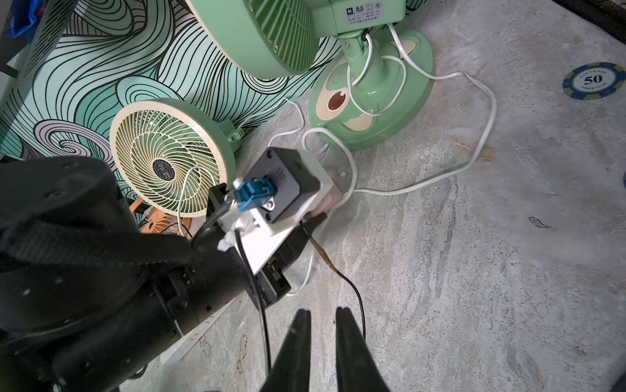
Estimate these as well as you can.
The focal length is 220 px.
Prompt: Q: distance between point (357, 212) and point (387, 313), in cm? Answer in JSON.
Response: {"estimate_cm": 12.7}

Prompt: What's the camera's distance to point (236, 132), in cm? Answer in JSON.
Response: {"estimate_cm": 51.1}

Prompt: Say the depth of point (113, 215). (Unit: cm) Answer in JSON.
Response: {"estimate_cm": 11.5}

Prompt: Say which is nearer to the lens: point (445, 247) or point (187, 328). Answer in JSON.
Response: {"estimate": "point (187, 328)"}

